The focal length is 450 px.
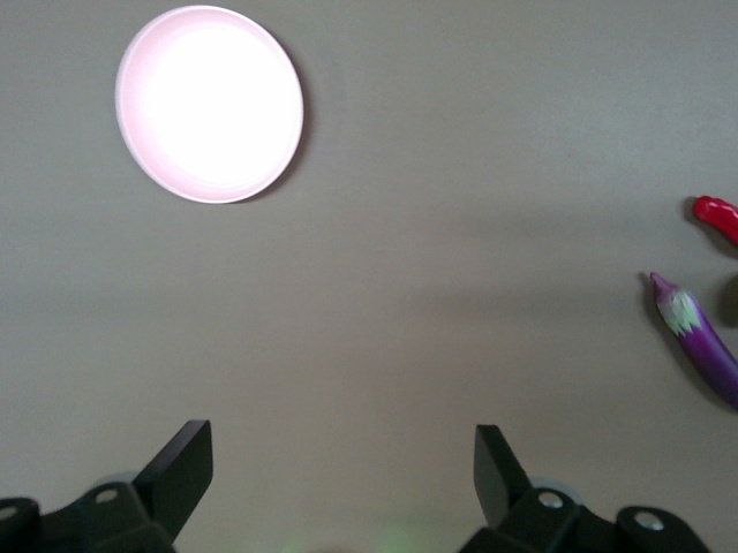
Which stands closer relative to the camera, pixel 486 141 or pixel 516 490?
pixel 516 490

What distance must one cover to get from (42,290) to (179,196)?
22.0 centimetres

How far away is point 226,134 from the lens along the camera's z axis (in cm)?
49.3

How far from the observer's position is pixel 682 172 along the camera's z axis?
49.4cm

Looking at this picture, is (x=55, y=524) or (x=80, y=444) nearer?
(x=55, y=524)

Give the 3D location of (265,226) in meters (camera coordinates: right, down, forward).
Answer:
(-0.125, -0.065, 0.523)

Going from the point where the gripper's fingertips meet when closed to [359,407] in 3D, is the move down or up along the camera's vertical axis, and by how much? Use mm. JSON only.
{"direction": "down", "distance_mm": 100}

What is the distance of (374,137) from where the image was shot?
1.628 ft

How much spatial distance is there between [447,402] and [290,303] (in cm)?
23.6

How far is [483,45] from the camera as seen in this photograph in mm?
470

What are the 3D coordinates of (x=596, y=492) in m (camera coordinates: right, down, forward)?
(0.300, 0.283, 0.593)

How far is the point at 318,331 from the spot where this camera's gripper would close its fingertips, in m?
0.393

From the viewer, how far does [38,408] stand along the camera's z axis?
1.941 ft

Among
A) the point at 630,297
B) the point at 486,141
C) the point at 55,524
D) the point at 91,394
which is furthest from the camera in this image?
the point at 91,394

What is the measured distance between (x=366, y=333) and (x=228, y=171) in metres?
0.248

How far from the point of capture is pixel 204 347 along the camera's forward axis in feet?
1.847

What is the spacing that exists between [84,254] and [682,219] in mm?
706

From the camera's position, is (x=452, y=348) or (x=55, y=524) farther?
(x=452, y=348)

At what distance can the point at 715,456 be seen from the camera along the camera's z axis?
575mm

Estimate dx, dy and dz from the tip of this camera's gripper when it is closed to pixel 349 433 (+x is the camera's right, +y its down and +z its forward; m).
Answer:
(-0.019, 0.137, 0.420)

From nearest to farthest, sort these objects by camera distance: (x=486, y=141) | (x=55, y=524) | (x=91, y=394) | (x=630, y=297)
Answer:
(x=55, y=524) < (x=486, y=141) < (x=630, y=297) < (x=91, y=394)

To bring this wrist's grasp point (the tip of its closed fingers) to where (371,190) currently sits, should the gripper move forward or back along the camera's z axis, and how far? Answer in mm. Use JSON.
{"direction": "forward", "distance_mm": 346}

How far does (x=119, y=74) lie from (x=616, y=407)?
709 millimetres

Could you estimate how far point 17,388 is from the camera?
58.5 cm

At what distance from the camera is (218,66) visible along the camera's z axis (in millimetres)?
475

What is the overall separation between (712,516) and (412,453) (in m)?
0.411

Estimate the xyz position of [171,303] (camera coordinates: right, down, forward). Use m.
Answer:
(-0.249, 0.027, 0.550)
